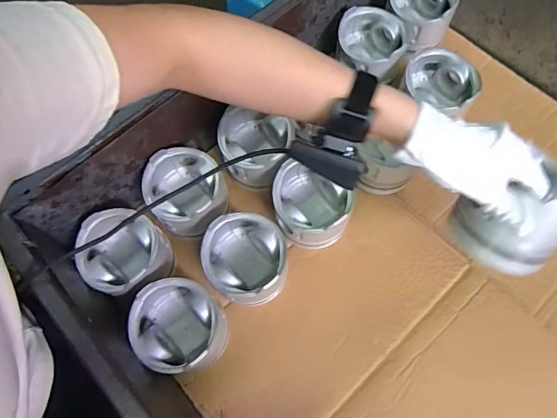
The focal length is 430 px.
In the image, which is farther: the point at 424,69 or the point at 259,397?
the point at 424,69

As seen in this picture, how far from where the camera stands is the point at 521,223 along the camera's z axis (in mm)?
376

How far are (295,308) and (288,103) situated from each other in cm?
30.7

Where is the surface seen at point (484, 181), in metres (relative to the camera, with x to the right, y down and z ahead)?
(0.176, -0.024, 0.364)

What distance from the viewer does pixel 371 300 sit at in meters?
0.569

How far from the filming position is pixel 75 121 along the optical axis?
263 mm

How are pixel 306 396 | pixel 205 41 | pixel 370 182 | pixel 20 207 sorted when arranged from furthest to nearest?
pixel 370 182 → pixel 306 396 → pixel 20 207 → pixel 205 41

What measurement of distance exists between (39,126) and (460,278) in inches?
20.45

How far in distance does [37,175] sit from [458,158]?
0.418 meters

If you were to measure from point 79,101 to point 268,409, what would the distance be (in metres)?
0.425

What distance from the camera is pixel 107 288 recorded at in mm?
511

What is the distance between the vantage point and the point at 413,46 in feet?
2.199

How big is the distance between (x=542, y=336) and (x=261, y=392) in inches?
14.02

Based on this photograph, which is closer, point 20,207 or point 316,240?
point 20,207

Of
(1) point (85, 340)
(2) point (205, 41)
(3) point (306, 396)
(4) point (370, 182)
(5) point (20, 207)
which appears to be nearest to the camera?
(2) point (205, 41)

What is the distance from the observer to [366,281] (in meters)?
0.578

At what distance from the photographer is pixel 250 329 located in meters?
0.571

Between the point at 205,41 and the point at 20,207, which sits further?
the point at 20,207

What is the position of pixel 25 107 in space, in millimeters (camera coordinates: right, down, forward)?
(-138, -55, 230)

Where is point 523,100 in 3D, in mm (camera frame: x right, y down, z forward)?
(393, -174, 684)

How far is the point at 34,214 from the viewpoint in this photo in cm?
47.3

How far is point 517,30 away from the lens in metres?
0.652

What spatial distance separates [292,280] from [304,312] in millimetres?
45
